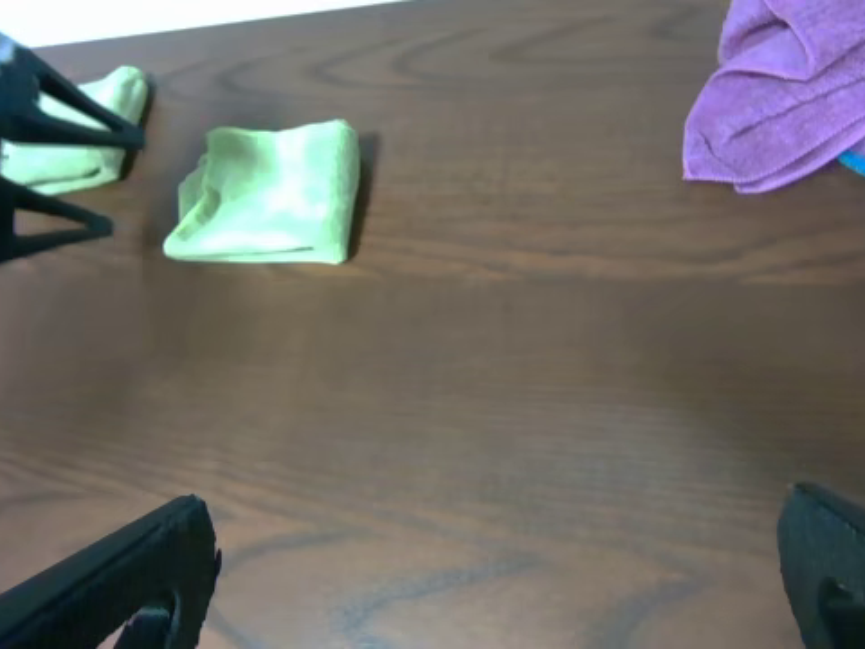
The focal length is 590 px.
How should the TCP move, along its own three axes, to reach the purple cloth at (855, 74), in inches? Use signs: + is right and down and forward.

+8.7, -2.4, +12.2

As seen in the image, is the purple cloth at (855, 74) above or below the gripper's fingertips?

Above

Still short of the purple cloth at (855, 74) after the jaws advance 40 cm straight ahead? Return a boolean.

False

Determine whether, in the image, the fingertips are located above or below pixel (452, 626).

Above

